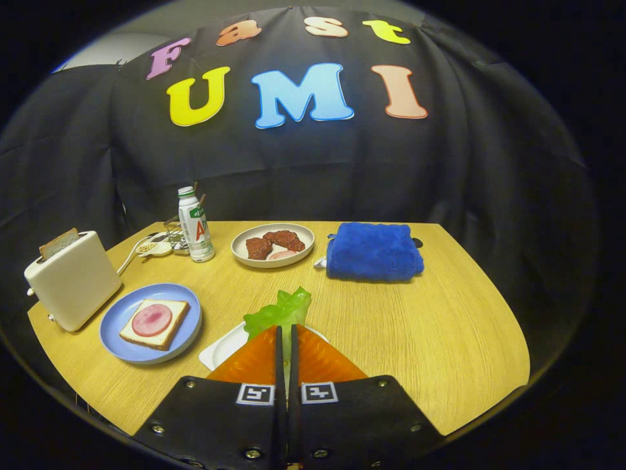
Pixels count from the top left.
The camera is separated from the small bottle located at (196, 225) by 454 millimetres.
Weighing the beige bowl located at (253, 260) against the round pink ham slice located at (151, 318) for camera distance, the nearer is the round pink ham slice.
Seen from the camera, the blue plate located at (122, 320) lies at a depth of 238 millimetres.
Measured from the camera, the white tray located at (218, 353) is 228 millimetres away.
